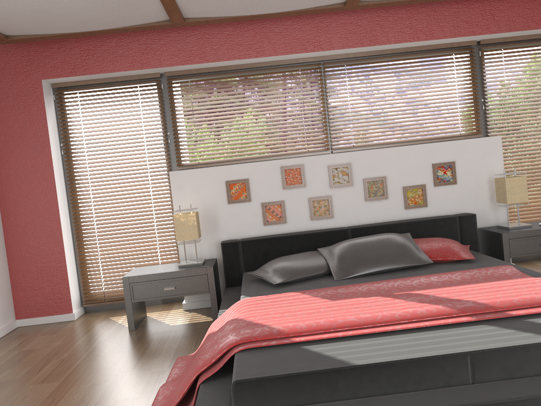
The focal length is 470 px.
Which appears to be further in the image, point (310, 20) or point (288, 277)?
point (310, 20)

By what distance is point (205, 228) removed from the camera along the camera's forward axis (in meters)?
4.03

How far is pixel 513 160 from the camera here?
14.6 feet

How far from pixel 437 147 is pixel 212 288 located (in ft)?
7.44

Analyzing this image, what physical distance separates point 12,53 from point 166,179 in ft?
5.44

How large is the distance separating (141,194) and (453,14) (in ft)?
10.5

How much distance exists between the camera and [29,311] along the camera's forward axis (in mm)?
4112

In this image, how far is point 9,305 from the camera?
4.03 m

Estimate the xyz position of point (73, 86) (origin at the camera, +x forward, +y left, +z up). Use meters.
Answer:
(4.23, 1.78, 1.05)

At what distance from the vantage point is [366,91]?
4290mm

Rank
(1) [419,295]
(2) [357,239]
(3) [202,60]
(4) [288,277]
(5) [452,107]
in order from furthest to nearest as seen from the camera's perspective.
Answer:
(5) [452,107] > (3) [202,60] > (2) [357,239] > (4) [288,277] > (1) [419,295]

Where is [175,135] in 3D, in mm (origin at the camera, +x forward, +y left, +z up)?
(4248, 865, 616)

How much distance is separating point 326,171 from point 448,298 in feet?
6.26

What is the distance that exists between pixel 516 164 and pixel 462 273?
214 centimetres

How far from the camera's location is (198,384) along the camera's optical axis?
2.07m

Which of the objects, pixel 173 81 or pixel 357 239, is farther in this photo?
pixel 173 81

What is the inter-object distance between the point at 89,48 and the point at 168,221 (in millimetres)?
1651

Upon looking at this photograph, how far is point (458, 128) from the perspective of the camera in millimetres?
4415

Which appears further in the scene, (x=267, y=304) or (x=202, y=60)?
(x=202, y=60)

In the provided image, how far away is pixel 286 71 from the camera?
14.0ft

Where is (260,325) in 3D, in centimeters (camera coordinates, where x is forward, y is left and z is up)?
(223, 5, -59)

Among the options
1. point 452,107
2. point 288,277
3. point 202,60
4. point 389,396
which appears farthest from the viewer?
point 452,107

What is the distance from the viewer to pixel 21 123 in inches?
159
